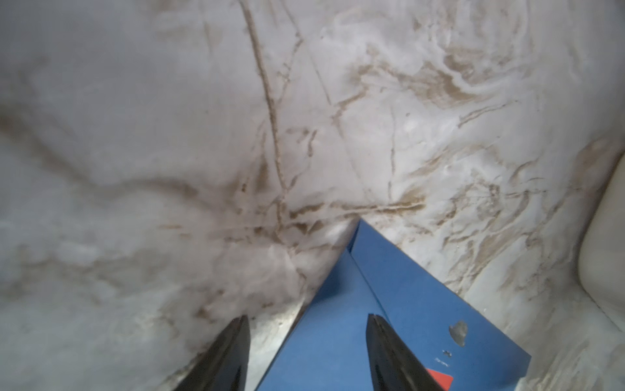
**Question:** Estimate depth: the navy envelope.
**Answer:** About 11.8 cm from the camera.

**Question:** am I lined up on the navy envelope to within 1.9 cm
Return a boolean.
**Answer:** False

